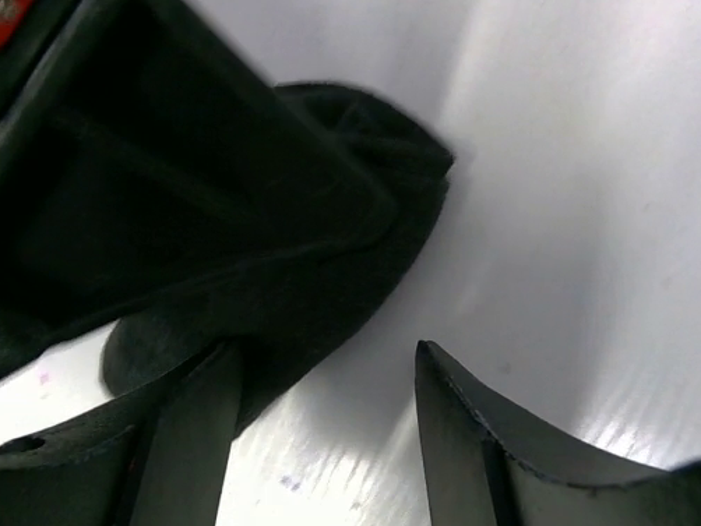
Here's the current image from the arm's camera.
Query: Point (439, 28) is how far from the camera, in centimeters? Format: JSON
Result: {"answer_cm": 15.0}
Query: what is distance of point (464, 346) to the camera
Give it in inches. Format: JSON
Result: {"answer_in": 5.8}
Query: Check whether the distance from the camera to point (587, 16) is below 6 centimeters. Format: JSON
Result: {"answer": false}
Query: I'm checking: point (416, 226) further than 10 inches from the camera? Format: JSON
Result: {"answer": false}
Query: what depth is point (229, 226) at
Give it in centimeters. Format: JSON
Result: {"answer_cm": 10.7}
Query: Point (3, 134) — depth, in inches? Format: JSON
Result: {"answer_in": 2.8}
